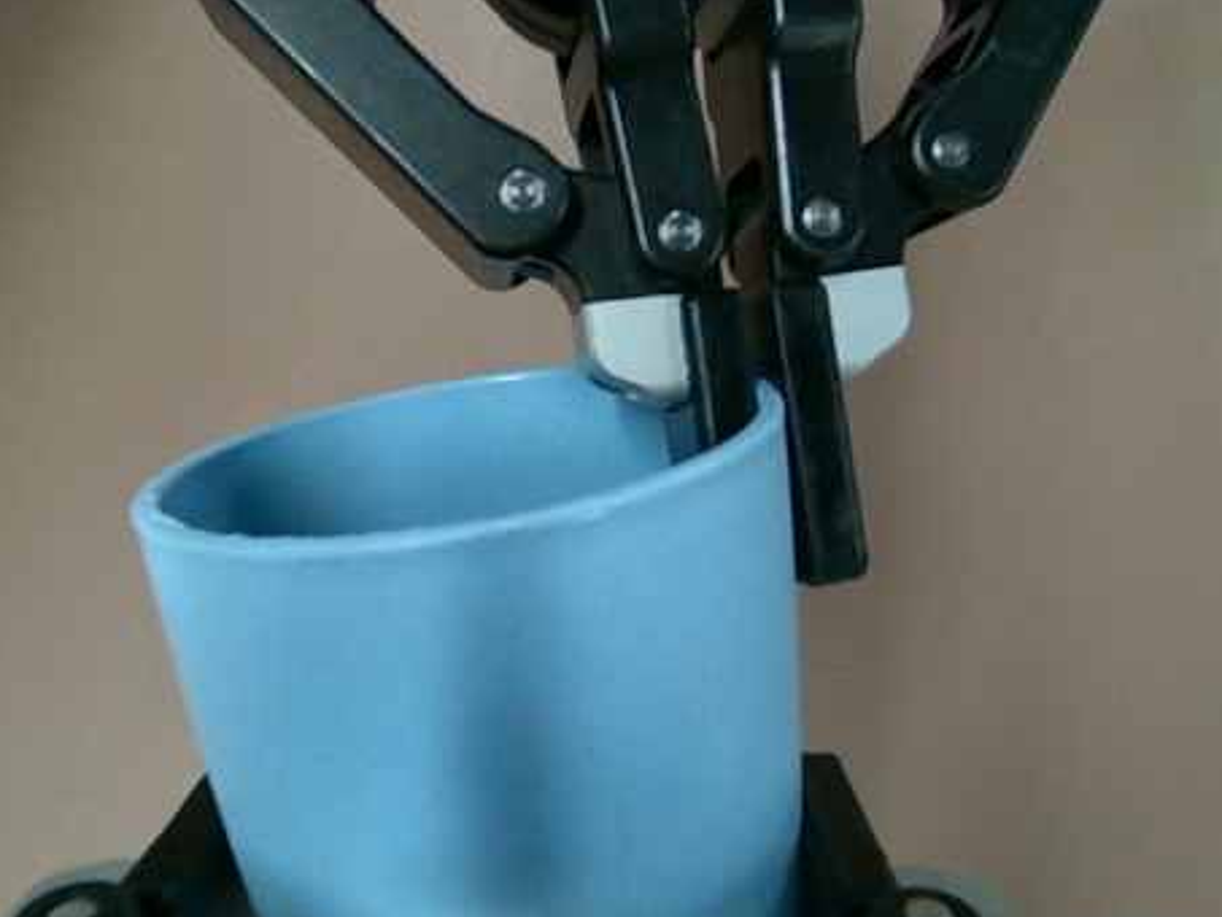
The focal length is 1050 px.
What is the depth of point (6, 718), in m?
0.511
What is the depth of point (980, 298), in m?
0.626
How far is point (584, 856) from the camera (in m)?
0.102
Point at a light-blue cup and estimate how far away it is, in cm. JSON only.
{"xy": [481, 635], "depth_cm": 9.4}
